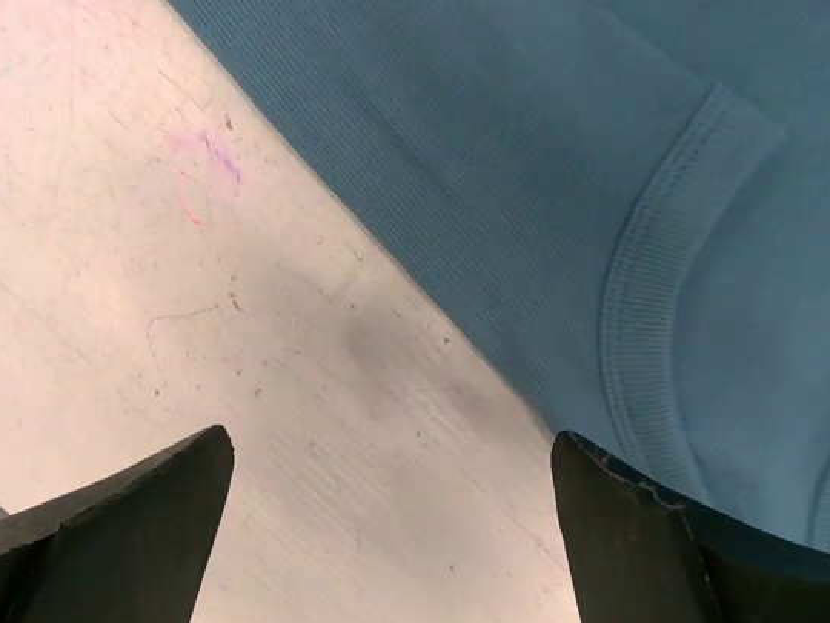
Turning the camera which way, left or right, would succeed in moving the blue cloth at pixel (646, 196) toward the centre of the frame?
Right

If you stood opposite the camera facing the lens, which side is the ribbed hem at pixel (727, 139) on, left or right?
Left

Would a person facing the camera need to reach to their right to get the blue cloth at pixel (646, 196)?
No

